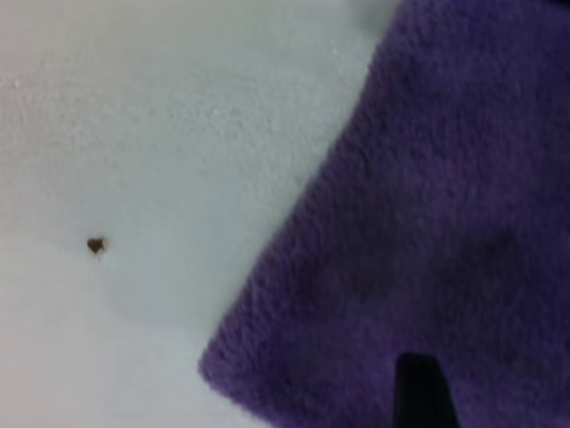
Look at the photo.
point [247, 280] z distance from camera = 15.3 centimetres
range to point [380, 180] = 14.1 centimetres
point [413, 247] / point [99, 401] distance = 9.1 centimetres
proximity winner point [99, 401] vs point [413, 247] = point [413, 247]
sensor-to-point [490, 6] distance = 13.0 centimetres
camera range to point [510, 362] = 14.5 centimetres
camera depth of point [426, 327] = 14.7 centimetres
